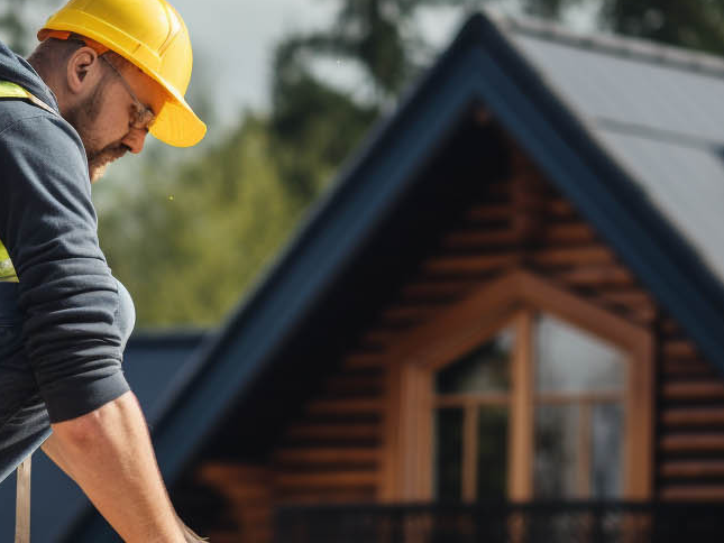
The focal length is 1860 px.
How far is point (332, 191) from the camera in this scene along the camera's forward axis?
13197 millimetres

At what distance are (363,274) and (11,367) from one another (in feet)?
35.3

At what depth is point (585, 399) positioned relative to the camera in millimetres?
14105

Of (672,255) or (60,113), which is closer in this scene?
(60,113)

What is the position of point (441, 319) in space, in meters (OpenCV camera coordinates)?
(0.63, 0.38, 14.80)

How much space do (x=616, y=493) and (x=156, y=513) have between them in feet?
34.2

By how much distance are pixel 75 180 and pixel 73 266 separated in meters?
0.21

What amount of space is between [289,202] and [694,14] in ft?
42.0

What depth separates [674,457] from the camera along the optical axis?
13551 millimetres

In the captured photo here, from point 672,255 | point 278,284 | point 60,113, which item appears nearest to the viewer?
point 60,113

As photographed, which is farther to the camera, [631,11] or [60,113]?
[631,11]

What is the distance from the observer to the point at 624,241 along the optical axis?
11.8m

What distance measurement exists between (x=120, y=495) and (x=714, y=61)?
12.3 m

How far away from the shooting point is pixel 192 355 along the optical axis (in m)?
18.1

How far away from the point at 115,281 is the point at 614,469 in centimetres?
1054

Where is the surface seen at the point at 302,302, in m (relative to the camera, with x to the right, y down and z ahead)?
(-0.43, 0.22, 13.42)

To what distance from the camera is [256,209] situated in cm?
4780

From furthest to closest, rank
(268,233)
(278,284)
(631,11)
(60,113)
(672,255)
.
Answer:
(268,233)
(631,11)
(278,284)
(672,255)
(60,113)

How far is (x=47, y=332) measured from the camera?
3.60 m

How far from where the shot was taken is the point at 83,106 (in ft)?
13.7

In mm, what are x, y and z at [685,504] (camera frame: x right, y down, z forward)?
(2174, 1571, 12717)

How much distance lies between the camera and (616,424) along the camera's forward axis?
14.0 metres
